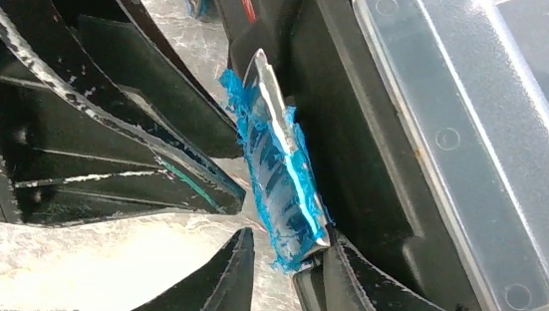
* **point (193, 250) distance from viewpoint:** 12.4 in
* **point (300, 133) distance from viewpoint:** 5.3 in
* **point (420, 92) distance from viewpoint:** 4.6 in
